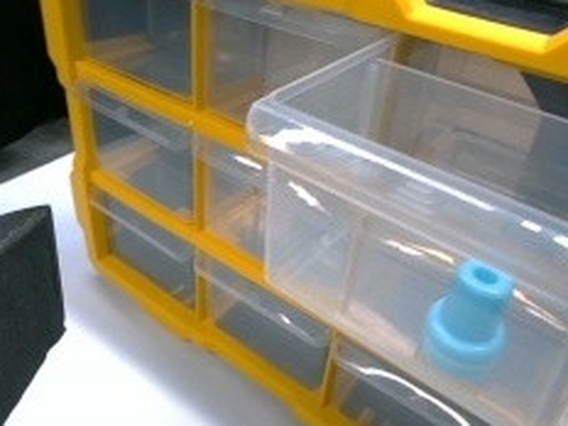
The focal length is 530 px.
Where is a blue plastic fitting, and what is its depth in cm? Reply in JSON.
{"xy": [461, 343], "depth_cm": 16.7}
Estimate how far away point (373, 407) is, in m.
0.350
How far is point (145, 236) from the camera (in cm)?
41.6
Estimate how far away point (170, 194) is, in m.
0.390
